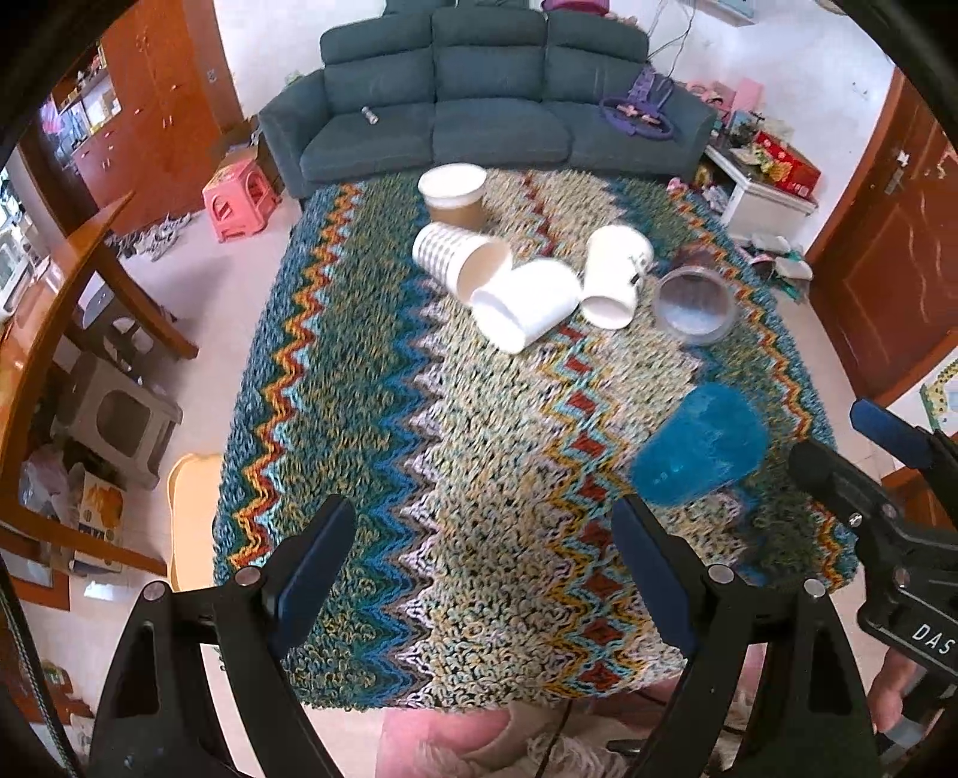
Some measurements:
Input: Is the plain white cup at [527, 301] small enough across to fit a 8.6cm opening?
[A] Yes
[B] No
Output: [A]
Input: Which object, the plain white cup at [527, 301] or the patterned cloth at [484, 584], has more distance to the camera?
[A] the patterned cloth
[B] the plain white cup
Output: [B]
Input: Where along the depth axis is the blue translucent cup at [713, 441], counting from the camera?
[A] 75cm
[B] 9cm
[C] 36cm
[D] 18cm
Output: [D]
